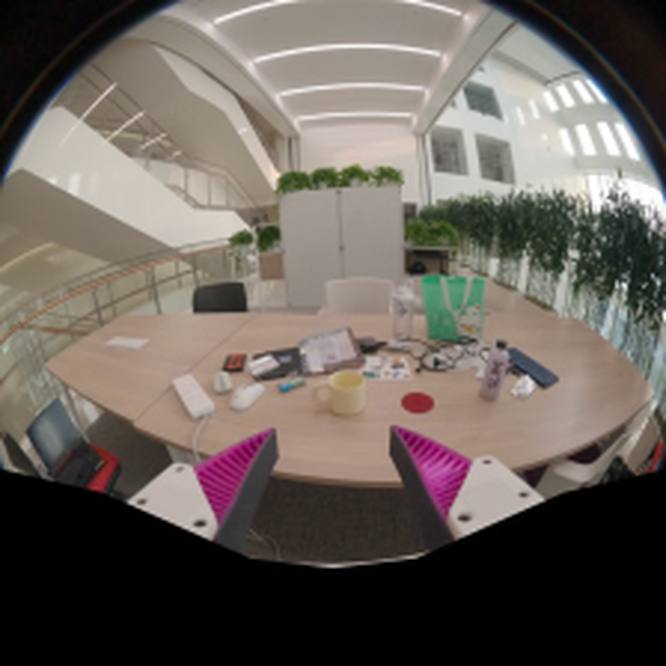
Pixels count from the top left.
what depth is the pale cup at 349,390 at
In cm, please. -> ~60.9 cm
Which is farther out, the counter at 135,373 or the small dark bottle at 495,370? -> The counter
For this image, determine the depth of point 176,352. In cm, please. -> ~103.0 cm
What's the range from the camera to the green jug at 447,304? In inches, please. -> ~37.8 in
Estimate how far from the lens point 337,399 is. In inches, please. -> ~24.7 in
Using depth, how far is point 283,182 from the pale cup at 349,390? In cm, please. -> ~320.9 cm
